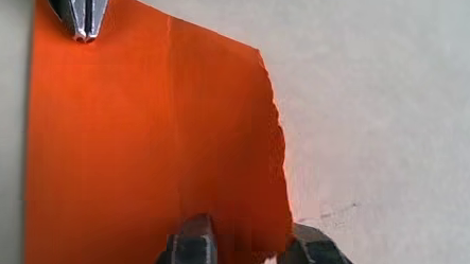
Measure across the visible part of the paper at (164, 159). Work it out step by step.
Actual span ~ 7.0 cm
Edge pixels: (27, 158), (282, 161)
Apparent span = sqrt((282 - 27)**2 + (161 - 158)**2) = 255 px
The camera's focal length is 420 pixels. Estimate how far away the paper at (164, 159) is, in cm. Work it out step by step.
Distance = focal length * actual span / apparent span = 420 * 7.0 / 255 = 11.5 cm
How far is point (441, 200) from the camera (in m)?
0.124
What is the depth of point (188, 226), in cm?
9.8
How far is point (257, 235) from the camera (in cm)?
10.3
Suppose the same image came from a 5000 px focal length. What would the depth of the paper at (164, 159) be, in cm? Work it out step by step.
Distance = focal length * actual span / apparent span = 5000 * 7.0 / 255 = 137.3 cm
